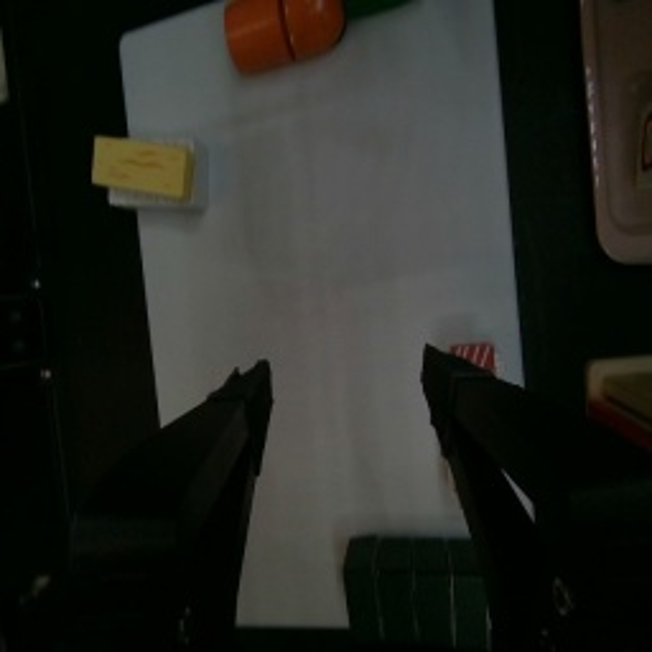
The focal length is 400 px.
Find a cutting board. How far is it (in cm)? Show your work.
Location: (319, 230)
Edges: (147, 325), (515, 294)
Size in the image = √((515 − 147)² + (325 − 294)²) = 369 px
Actual size ≈ 27.3 cm
Distance = focal length × actual size / size in the image = 400 × 27.3 / 369 = 29.6 cm
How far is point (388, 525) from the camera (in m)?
0.287
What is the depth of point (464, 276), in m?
0.273
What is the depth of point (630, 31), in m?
0.247
